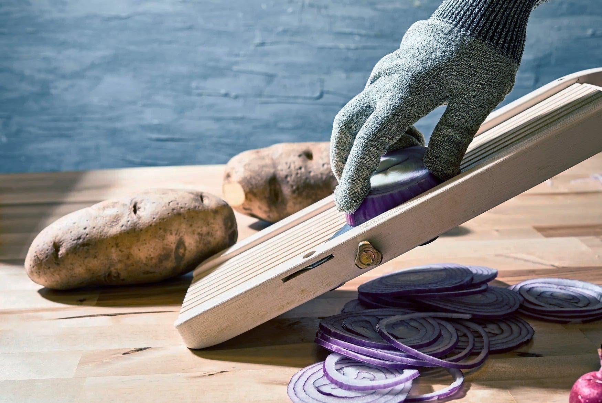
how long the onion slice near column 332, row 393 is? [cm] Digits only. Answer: 6.1
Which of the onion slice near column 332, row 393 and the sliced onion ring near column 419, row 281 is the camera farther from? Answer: sliced onion ring
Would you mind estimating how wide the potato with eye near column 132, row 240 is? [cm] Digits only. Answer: 5.7
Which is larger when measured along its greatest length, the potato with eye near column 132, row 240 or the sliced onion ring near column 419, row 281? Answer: potato with eye
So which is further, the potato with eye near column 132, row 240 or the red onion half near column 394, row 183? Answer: potato with eye
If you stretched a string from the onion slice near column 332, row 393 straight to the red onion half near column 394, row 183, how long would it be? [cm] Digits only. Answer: 12.4
